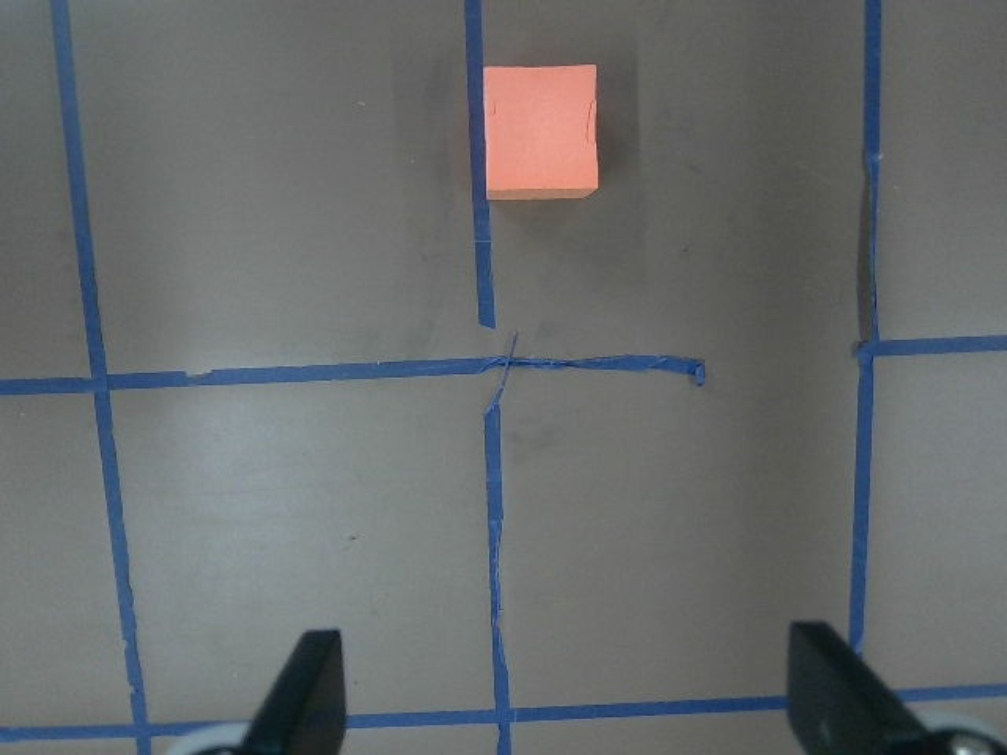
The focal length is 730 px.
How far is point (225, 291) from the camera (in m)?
0.46
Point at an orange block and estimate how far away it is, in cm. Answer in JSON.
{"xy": [540, 109], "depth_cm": 39.0}
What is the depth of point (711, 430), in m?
0.47
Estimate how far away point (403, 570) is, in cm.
48.2
